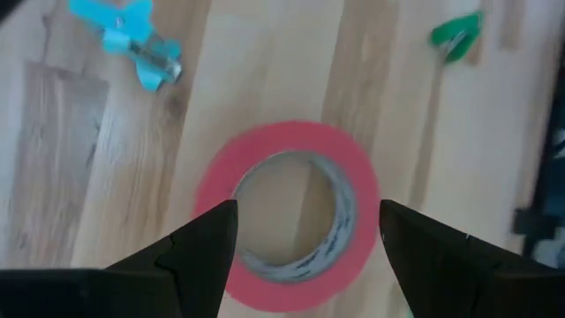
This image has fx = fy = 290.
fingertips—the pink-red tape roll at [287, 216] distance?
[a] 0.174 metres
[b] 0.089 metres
b
